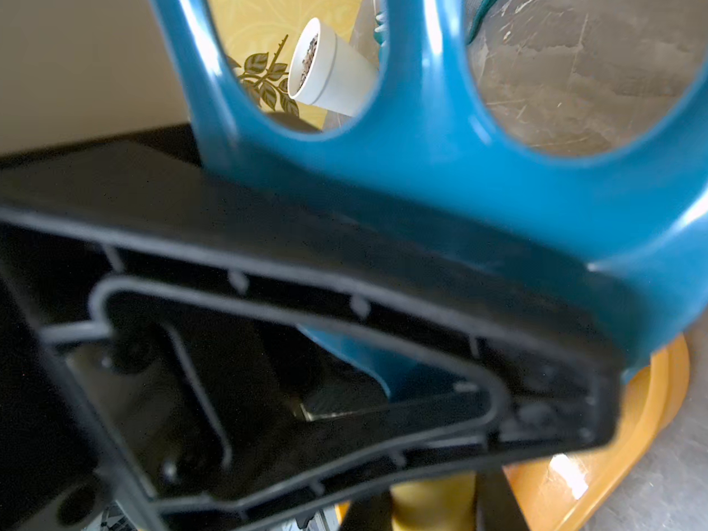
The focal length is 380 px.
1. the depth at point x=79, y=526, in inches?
3.3
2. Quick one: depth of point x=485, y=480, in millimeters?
78
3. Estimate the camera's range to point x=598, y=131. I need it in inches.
8.5
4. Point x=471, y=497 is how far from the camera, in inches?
2.8
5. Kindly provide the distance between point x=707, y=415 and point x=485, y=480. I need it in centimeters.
15.1
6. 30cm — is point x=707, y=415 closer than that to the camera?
yep
